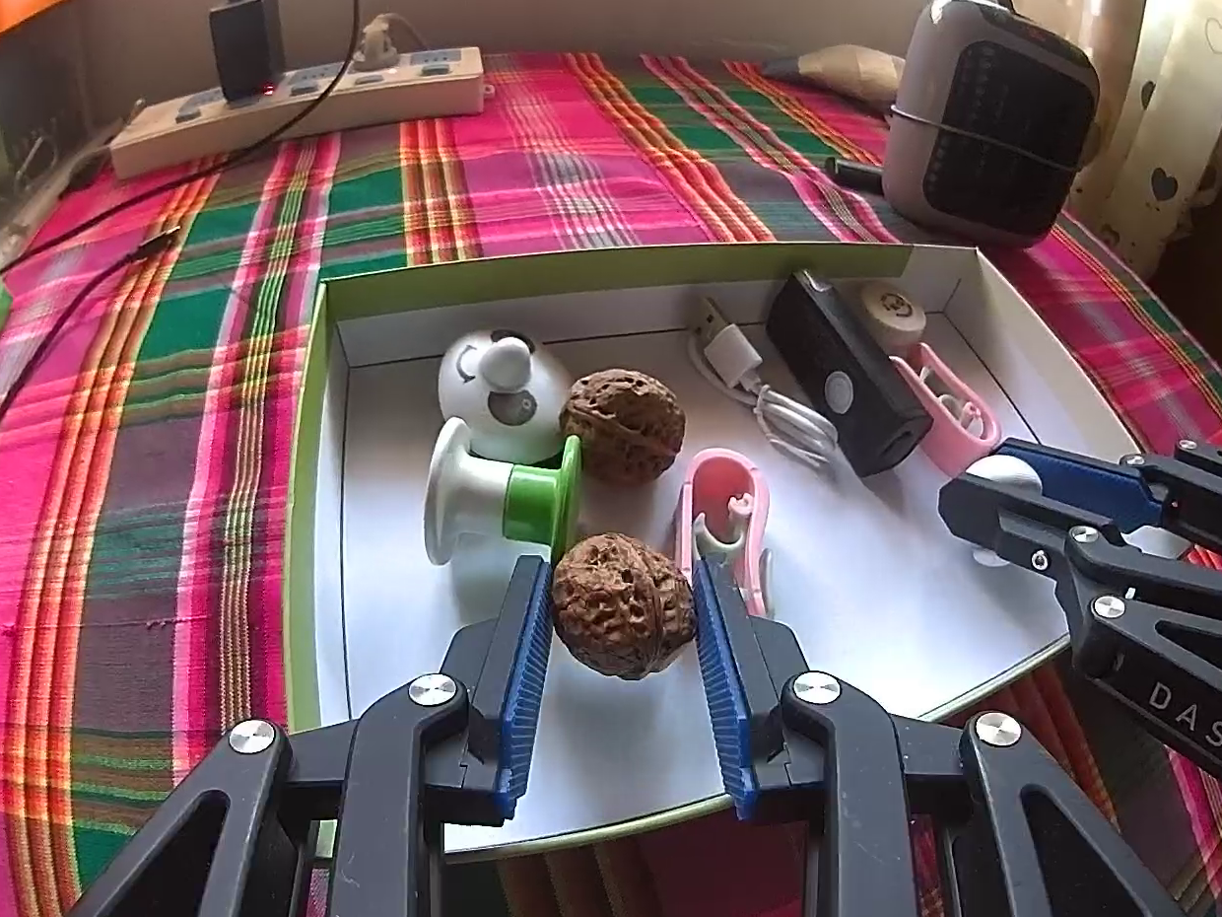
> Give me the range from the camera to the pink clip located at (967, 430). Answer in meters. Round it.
0.18 m
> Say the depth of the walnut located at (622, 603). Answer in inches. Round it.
4 in
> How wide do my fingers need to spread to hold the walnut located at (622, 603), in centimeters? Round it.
3 cm
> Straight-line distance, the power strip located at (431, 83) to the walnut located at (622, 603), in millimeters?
323 mm
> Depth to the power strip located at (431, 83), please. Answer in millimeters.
307 mm
